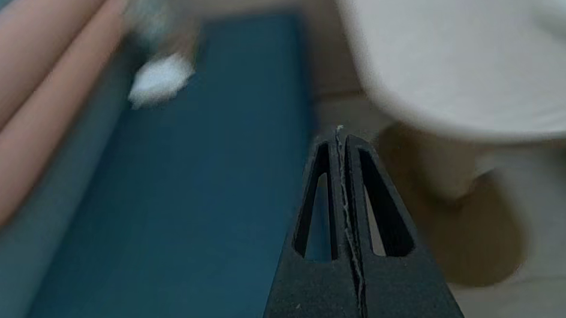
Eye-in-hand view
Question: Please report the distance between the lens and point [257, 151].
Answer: 852 mm or so.

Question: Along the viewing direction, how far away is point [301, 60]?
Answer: About 1159 mm from the camera.

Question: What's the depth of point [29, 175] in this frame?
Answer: About 642 mm from the camera.

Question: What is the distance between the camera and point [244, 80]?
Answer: Around 1081 mm.

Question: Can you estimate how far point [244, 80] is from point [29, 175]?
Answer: They're about 584 mm apart.

